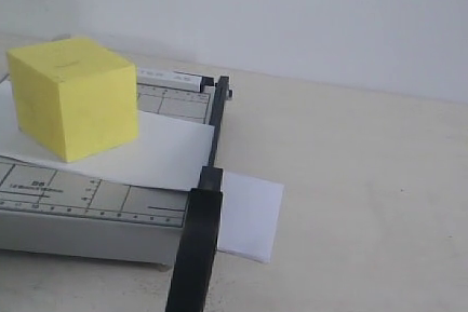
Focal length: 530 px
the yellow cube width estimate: 3 inches
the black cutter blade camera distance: 12 inches
